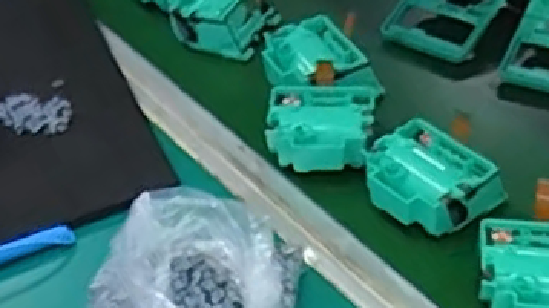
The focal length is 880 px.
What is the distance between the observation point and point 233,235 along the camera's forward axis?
0.527m

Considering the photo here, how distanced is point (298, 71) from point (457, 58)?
15.0 cm

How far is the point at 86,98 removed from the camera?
2.349ft

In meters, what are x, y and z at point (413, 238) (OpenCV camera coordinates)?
(0.091, 0.055, 0.575)

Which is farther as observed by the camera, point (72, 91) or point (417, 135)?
point (72, 91)

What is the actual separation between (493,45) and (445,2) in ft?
0.241

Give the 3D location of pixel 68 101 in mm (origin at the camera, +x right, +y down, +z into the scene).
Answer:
(-163, -41, 703)

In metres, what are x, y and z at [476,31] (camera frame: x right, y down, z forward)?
(0.169, -0.103, 0.740)

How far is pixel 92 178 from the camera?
2.224 ft

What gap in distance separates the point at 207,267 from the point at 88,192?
0.561ft

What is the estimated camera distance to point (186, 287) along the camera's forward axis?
0.539m

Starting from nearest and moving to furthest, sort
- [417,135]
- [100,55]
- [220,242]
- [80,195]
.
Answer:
[220,242], [417,135], [80,195], [100,55]

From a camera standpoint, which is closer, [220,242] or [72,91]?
[220,242]

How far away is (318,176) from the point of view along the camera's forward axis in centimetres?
62.0

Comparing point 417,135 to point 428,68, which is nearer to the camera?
point 417,135

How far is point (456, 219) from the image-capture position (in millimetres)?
566

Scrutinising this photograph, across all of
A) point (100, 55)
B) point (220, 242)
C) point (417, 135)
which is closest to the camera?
point (220, 242)

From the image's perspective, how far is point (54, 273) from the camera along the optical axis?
0.581m

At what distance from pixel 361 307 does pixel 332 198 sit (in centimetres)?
10.1

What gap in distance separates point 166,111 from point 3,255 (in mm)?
182

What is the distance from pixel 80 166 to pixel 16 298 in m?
0.137

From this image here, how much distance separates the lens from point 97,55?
75.7 cm

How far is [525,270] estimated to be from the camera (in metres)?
0.501
